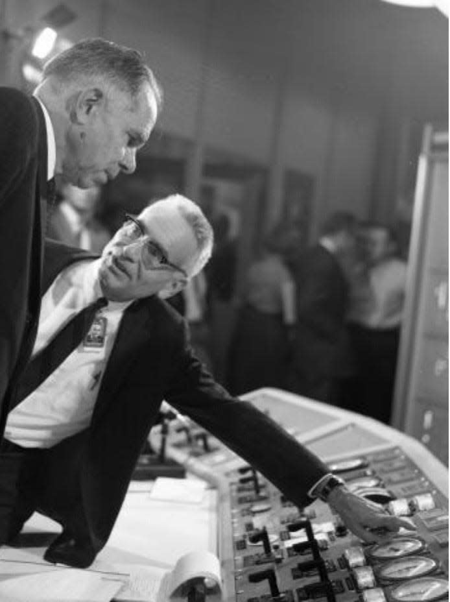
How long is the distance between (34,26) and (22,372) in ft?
2.26

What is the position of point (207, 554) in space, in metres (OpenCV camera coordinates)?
(-0.03, 0.43, 1.43)

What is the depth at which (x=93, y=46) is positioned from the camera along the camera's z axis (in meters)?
1.25

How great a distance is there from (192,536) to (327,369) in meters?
0.98

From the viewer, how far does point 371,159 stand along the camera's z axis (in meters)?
4.43

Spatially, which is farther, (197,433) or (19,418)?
(197,433)

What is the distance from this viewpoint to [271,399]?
2363 millimetres

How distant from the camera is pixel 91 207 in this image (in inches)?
66.9

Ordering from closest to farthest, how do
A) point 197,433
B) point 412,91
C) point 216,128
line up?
point 216,128 → point 197,433 → point 412,91

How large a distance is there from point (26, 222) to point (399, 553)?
85 cm

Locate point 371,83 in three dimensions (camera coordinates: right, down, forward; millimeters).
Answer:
(372, -554, 2125)

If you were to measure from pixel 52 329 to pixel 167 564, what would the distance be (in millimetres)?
478

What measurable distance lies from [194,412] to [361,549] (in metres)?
0.42

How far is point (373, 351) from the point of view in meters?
3.61

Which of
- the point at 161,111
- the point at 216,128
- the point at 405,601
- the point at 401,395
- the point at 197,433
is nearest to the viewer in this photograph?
the point at 405,601

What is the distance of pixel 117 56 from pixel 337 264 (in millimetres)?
1236

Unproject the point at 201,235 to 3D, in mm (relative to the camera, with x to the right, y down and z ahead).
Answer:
(-44, -121, 1539)

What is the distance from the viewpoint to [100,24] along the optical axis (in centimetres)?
155

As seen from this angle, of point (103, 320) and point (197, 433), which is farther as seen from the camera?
point (197, 433)

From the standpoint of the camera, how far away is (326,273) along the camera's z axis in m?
2.22

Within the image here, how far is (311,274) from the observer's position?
84.4 inches

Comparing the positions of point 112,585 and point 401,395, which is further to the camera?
point 401,395

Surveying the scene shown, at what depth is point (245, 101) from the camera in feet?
5.69
